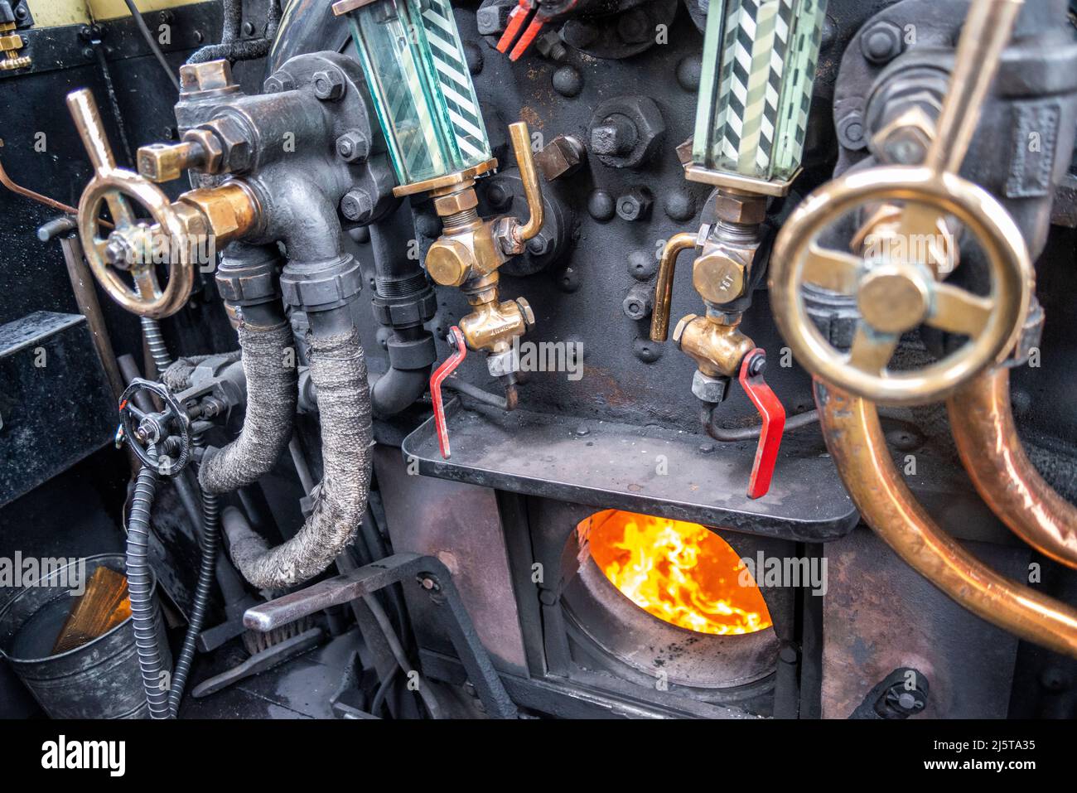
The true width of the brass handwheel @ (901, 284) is 0.19 m.
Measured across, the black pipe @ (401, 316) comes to 0.06 m.
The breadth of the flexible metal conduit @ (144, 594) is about 0.03 m.
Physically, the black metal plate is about 0.49 m in length.
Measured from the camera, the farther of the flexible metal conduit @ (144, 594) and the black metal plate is the flexible metal conduit.
